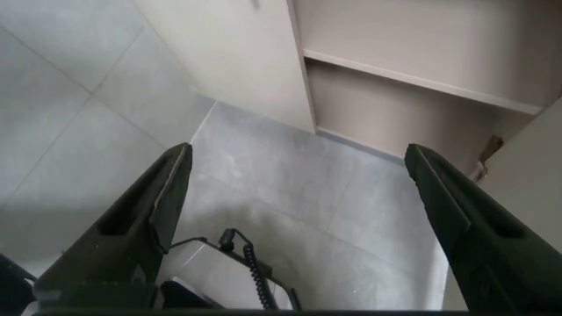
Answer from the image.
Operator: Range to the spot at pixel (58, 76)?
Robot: 0.587 m
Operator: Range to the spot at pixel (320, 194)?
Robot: 0.848 m
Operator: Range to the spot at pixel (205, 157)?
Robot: 0.981 m
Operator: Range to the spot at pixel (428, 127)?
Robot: 0.712 m
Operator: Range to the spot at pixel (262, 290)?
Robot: 0.548 m
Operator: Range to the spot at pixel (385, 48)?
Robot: 0.513 m
